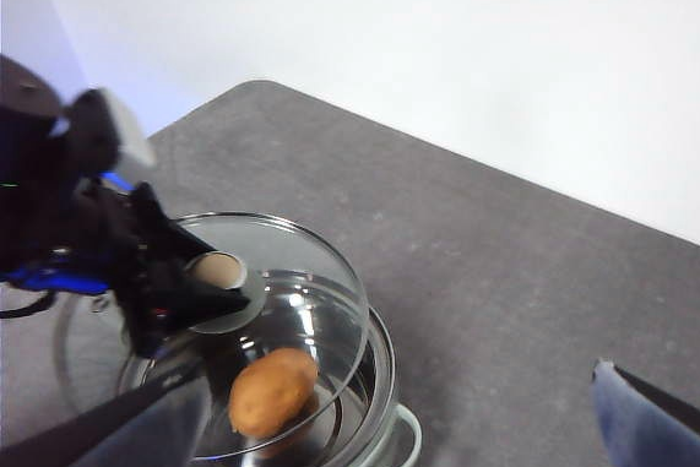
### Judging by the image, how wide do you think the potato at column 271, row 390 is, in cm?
6.3 cm

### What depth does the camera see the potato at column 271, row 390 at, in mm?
505 mm

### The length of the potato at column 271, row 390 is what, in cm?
9.1 cm

